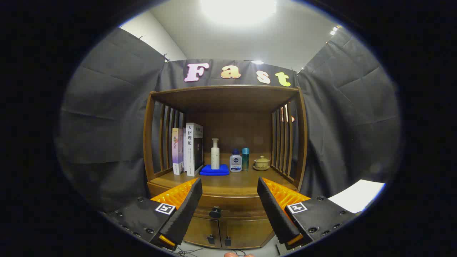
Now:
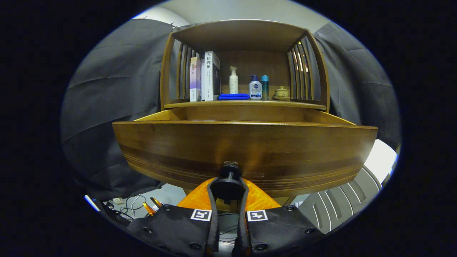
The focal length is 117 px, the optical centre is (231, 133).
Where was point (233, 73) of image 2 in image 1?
[215, 145]
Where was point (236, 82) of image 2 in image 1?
[217, 156]
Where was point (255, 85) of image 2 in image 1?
[236, 159]
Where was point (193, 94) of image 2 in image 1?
[176, 168]
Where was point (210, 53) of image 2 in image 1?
[191, 125]
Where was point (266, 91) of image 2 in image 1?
[245, 163]
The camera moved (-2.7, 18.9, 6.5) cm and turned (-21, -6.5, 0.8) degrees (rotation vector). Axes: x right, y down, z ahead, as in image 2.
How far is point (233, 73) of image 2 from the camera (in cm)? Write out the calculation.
Match in image 1: (215, 145)
Lens distortion: too large to triangulate
Estimated depth ≈ 50.0 cm
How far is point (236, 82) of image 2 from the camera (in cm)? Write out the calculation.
Match in image 1: (217, 156)
Lens distortion: too large to triangulate
Estimated depth ≈ 50.7 cm
